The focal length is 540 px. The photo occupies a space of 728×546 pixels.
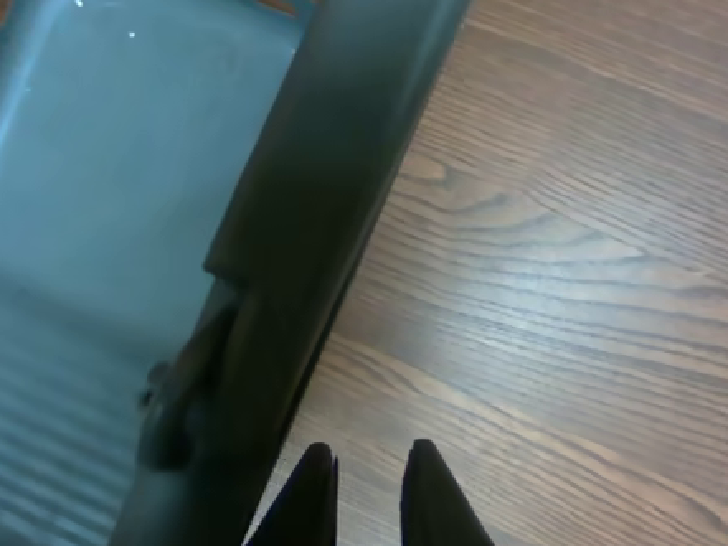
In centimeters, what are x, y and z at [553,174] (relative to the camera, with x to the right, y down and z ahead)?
(11.7, -6.1, 33.1)

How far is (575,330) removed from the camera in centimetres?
32.9

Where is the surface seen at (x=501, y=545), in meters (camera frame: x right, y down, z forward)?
(0.086, 0.171, 0.332)

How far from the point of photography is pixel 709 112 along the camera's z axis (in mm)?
324

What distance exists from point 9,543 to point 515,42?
0.439m

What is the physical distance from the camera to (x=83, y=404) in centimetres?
32.5

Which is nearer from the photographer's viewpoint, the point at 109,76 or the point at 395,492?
the point at 395,492

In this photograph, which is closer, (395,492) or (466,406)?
(395,492)

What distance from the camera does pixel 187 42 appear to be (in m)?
0.314

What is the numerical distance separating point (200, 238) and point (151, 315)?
0.056 metres

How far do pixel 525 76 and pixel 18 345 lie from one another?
356 millimetres

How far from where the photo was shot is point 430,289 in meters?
0.337

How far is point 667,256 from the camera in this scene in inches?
12.78

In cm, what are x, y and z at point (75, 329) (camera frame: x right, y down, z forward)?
(-17.7, 3.5, 32.5)

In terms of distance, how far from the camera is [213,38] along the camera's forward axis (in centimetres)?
31.2

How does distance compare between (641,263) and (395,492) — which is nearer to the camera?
(395,492)

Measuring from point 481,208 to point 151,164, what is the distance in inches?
7.94

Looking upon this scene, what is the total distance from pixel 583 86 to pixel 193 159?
0.788 ft

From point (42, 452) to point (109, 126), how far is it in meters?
0.205

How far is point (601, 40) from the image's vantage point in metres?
0.330

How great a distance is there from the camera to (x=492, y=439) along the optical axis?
1.091 ft
